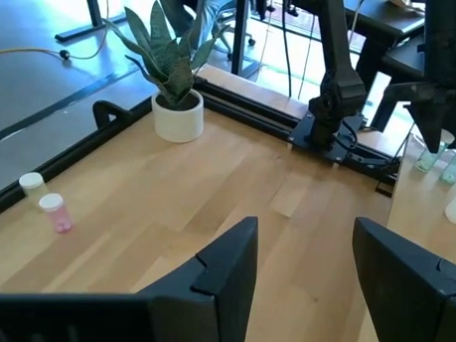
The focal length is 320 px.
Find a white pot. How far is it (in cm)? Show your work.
Position in the image: (177, 123)
Edge pixels: (154, 119), (202, 114)
Span in pixels = sqrt((202 - 154)^2 + (119 - 114)^2) = 48 px
Real span ≈ 9.4 cm
Distance = focal length * real span / span in pixels = 320 * 9.4 / 48 = 62.7 cm
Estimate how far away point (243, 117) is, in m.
0.738
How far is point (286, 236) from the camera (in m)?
0.541
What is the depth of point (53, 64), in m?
2.346
